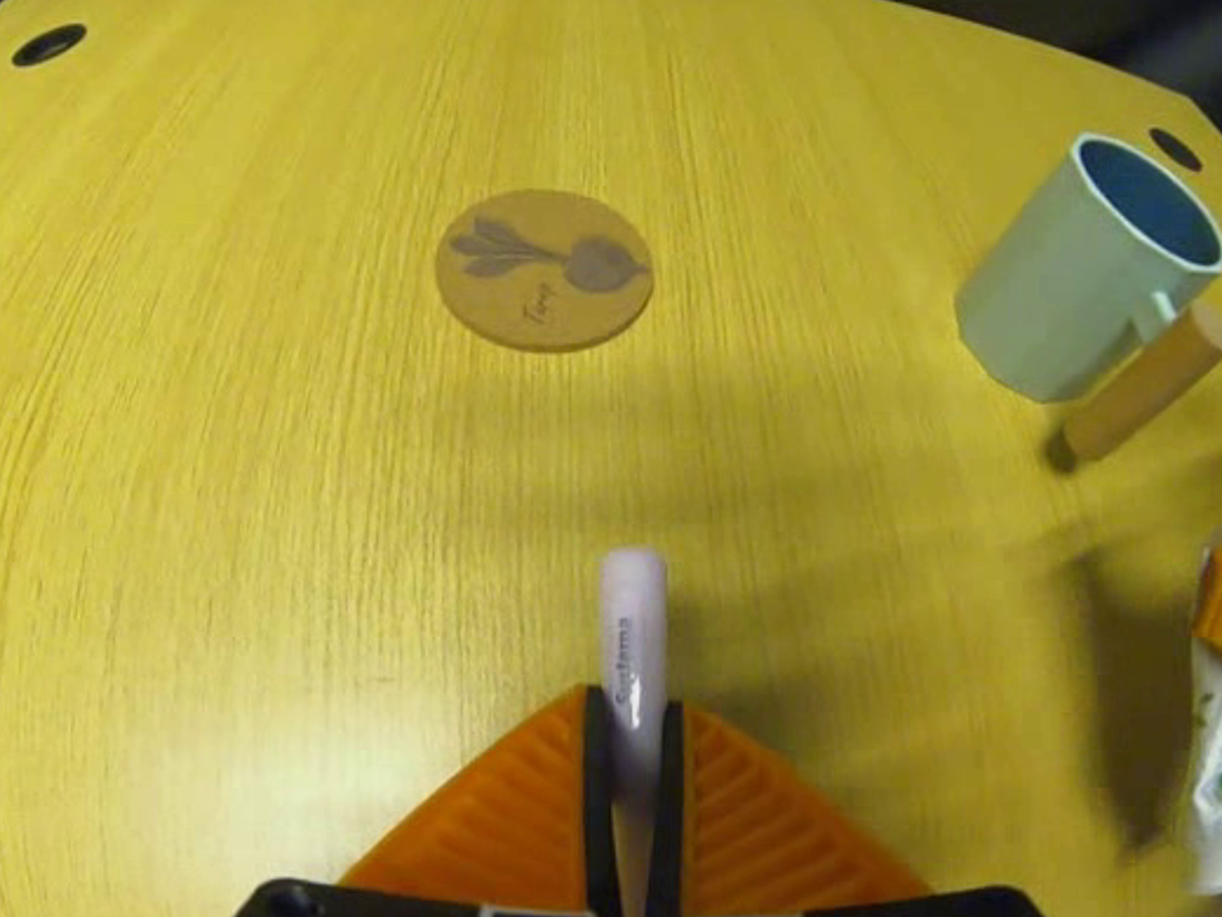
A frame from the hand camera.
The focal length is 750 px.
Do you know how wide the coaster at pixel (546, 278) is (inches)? approximately 3.3 in
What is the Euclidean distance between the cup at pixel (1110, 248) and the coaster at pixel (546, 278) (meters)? approximately 0.209 m
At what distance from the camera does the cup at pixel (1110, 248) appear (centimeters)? approximately 21.8 cm
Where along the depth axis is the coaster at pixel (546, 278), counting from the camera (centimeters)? approximately 28.3 cm
